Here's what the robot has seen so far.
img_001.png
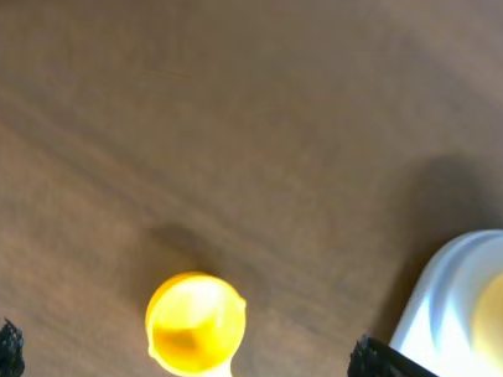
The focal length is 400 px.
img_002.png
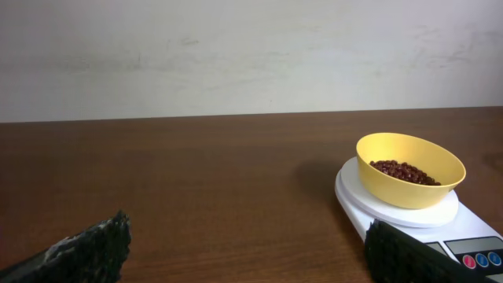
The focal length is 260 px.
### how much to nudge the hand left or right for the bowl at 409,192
Right by 0.172 meters

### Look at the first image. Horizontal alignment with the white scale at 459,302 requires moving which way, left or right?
Right

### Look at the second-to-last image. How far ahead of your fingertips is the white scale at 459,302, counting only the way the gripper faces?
About 0.170 meters

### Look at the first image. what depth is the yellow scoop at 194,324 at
About 0.280 meters

